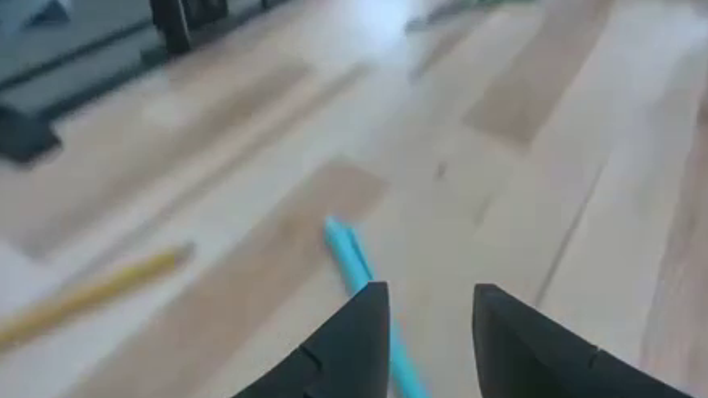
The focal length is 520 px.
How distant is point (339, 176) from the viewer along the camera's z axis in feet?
0.936

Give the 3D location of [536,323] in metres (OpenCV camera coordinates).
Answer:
(0.030, 0.020, 0.083)

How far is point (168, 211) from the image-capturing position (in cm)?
25.9

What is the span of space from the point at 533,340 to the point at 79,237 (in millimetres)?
226

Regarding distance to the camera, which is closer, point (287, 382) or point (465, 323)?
point (287, 382)

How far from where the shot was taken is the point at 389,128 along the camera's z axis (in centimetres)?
32.1

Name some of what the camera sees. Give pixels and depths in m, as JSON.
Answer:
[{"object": "pen", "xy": [412, 384], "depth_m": 0.194}]

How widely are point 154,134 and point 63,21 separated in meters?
1.108

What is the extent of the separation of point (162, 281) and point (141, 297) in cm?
1.1

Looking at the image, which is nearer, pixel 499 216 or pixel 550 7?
pixel 499 216

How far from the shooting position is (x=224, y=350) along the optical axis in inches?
8.10

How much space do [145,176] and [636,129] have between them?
302 millimetres

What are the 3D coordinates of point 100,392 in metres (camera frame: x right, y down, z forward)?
(-0.092, 0.070, 0.191)

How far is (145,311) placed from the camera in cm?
21.7

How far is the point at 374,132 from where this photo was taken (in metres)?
0.316

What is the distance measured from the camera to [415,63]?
0.381 meters

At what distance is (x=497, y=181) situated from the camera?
0.290 metres

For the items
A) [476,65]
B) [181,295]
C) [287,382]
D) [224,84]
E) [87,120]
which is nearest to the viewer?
[287,382]
